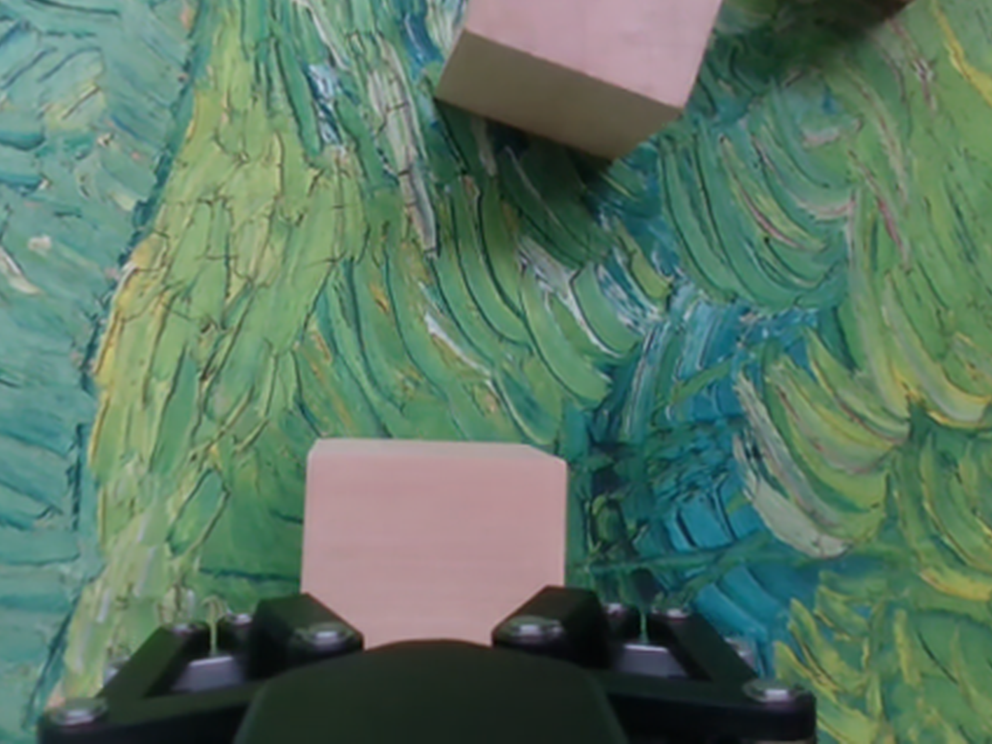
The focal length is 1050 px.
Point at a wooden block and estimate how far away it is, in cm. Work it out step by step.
Location: (431, 513)
Endpoints: (305, 541), (565, 549)
Apparent span = √((565 − 305)² + (549 − 541)²) = 260 px
Real span ≈ 6.2 cm
Distance from the camera = focal length × real span / apparent span = 1050 × 6.2 / 260 = 25.0 cm
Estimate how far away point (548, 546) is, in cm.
25.2
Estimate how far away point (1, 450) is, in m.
0.285
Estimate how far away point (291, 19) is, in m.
0.306
